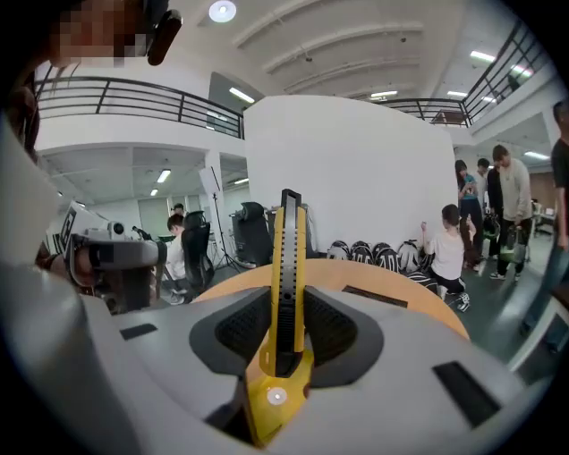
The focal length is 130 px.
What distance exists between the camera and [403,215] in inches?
63.69

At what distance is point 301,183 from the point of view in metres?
2.427

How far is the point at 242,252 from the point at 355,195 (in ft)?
7.320

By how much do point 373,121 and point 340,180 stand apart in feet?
3.726

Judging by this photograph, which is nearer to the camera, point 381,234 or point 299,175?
point 381,234

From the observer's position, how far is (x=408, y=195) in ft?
5.017

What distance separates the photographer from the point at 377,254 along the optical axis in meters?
1.690

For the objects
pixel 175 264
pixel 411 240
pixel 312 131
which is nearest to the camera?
pixel 175 264

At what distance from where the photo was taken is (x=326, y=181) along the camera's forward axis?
84.97 inches

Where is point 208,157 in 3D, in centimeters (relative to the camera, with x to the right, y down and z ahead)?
(-155.1, -141.9, 237.0)

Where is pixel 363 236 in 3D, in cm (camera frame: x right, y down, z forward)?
(126.5, 14.8, 197.6)

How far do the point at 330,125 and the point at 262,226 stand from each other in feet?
6.845

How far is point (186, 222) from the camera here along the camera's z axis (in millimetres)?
1200

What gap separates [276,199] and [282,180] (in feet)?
1.411

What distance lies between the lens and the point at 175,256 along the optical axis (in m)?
1.149

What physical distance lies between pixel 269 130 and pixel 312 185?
167.3cm

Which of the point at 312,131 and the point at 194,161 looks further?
the point at 194,161

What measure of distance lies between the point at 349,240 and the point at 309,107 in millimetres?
2581

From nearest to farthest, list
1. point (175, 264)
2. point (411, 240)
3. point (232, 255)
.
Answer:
point (175, 264)
point (411, 240)
point (232, 255)

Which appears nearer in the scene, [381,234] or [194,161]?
[381,234]

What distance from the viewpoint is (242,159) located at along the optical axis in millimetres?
3298

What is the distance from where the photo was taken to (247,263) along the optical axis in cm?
243.3

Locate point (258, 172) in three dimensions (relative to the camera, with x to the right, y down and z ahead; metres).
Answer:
(-0.613, -1.281, 2.958)
